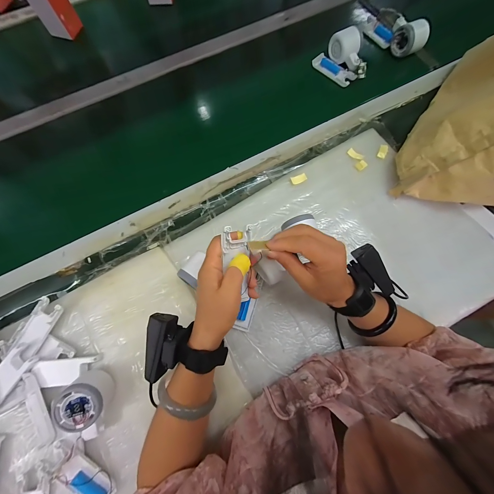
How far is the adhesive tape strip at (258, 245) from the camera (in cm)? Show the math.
Edge pixels: (247, 245), (267, 245)
Physical size ~ 2.2 cm
Size in the image = 267 - 247 = 20 px
Focal length ~ 230 px
Depth = focal length * physical size / size in the image = 230 * 2.2 / 20 = 25.3 cm
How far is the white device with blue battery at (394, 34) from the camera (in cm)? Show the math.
Edge pixels: (363, 24), (426, 43)
Physical size ~ 15.4 cm
Size in the image = sqrt((426 - 363)**2 + (43 - 24)**2) = 66 px
Depth = focal length * physical size / size in the image = 230 * 15.4 / 66 = 53.7 cm
